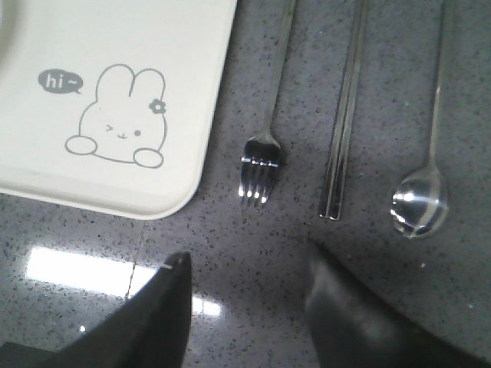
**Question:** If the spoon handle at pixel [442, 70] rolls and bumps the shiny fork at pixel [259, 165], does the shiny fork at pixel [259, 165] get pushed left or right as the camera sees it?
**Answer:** Left.

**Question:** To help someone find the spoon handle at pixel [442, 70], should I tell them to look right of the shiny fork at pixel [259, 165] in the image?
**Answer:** Yes.

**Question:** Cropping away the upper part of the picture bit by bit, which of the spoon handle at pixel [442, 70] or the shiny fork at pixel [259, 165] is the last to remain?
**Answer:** The shiny fork.

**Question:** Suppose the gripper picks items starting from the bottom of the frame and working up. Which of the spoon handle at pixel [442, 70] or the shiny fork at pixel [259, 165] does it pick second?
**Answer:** The spoon handle.

